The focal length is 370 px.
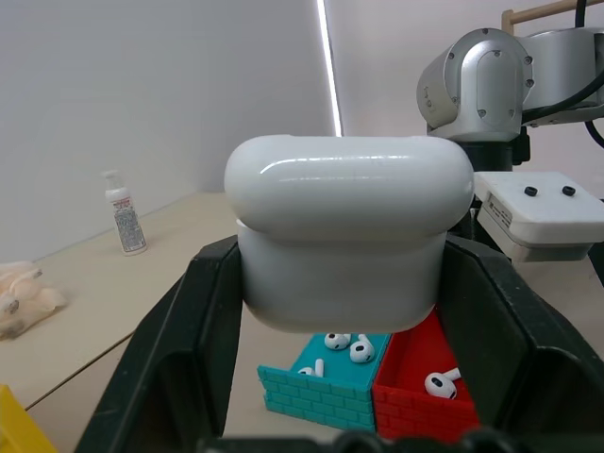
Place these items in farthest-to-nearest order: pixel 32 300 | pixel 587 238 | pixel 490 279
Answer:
pixel 32 300, pixel 587 238, pixel 490 279

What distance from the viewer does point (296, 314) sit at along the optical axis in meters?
0.09

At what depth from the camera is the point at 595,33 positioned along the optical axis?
0.23 metres

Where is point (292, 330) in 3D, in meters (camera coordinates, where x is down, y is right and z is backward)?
(0.026, -0.002, -0.093)

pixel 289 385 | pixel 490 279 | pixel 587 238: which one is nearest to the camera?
pixel 490 279

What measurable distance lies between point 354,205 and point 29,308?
45.0cm

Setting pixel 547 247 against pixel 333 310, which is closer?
pixel 333 310

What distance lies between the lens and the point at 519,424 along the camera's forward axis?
0.07m

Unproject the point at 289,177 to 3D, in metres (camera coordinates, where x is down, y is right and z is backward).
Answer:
(-0.010, -0.002, -0.073)

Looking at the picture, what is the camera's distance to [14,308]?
384 mm

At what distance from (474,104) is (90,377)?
0.35 metres

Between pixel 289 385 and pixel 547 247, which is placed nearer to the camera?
pixel 547 247

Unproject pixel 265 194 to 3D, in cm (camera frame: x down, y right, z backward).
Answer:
(-0.7, -0.7, -7.3)

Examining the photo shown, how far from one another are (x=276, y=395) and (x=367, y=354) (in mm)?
69

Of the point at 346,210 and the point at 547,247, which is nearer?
the point at 346,210

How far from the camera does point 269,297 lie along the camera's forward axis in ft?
0.29

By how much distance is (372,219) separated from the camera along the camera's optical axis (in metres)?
0.07

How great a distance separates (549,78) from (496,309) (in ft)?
0.77

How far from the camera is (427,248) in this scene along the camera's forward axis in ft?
0.28

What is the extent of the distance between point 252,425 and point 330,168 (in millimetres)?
203

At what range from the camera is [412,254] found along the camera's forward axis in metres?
0.08

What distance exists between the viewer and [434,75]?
24.3cm

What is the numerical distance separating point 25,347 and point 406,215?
1.380ft
